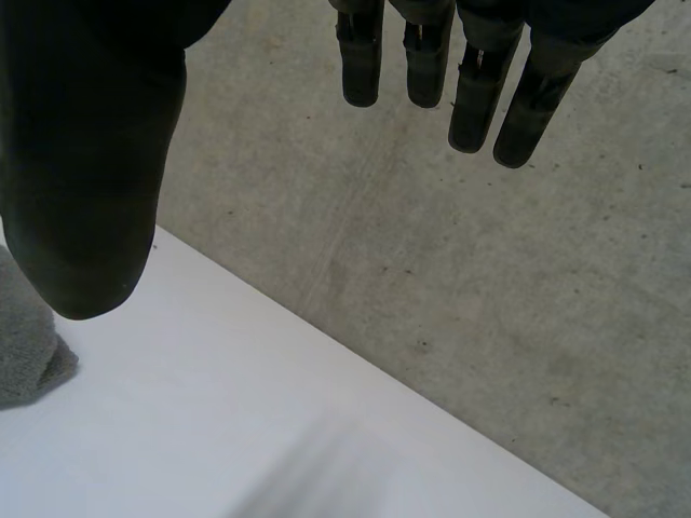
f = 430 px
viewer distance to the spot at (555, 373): 614 millimeters
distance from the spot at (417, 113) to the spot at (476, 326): 339 millimeters
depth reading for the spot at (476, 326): 650 millimeters
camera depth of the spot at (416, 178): 664 millimeters
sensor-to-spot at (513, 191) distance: 615 millimeters
